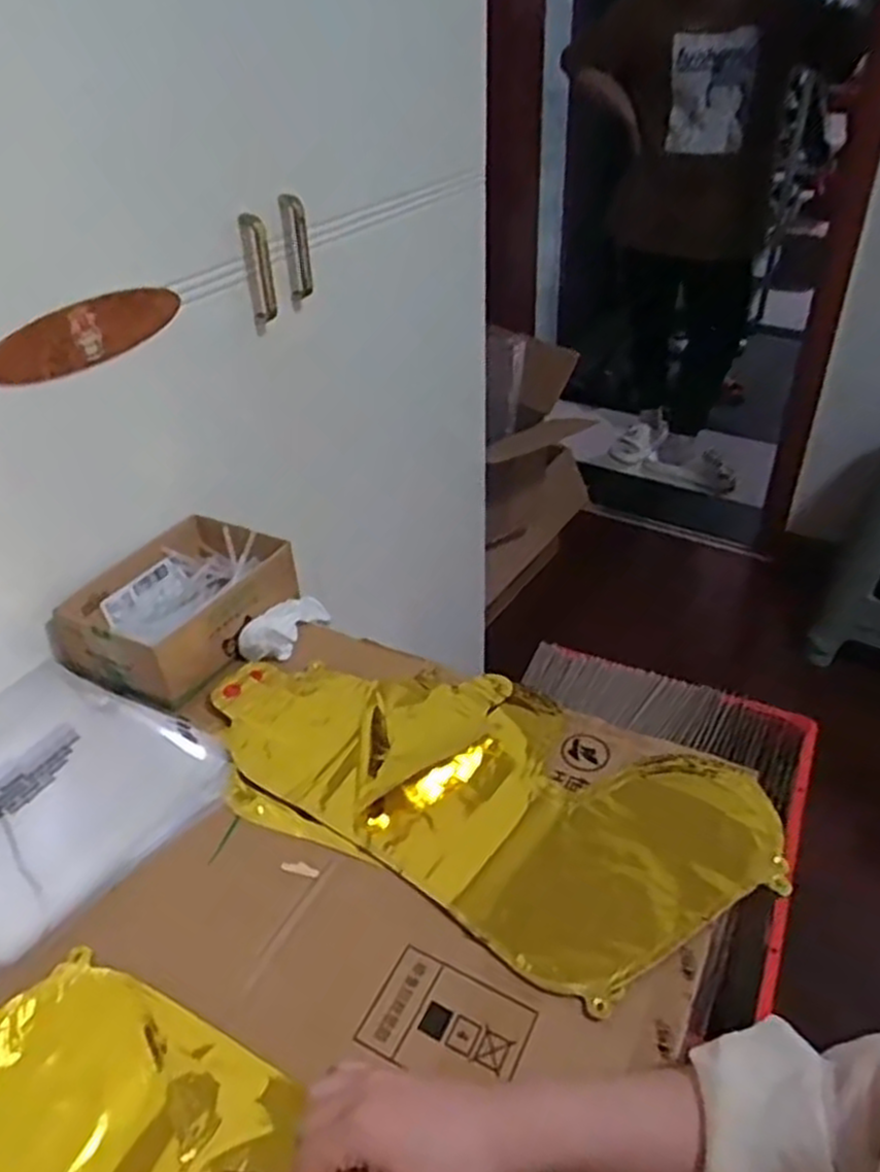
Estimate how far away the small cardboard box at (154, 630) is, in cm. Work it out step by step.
Opposite edges: (96, 684), (268, 534)
True span ~ 20.9 cm
Span in the image = sqrt((268 - 96)**2 + (684 - 534)**2) = 228 px
Focal length ~ 810 px
Distance from the camera = focal length * true span / span in the image = 810 * 20.9 / 228 = 74.2 cm
